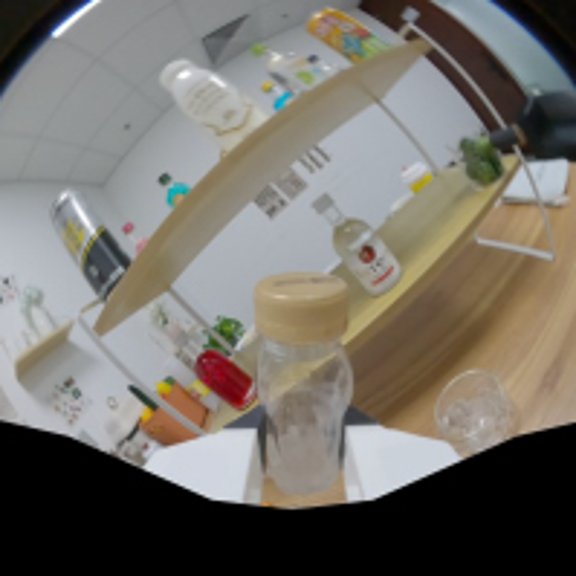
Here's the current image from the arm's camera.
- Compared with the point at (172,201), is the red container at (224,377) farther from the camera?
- no
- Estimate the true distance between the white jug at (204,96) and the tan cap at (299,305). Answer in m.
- 0.206m
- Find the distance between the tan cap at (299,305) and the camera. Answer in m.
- 0.077m
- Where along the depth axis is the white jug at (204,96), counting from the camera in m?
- 0.162m
